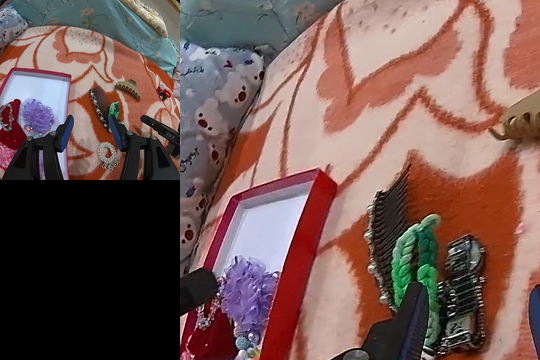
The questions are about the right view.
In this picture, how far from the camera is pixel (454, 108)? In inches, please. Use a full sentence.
The distance between the lens and pixel (454, 108) is 12 in.
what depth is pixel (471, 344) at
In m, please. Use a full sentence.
Pixel (471, 344) sits 0.16 m from the camera.
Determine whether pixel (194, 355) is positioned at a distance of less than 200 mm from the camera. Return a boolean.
false
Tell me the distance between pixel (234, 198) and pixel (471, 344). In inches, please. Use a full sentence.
From pixel (234, 198) to pixel (471, 344) it is 15 in.
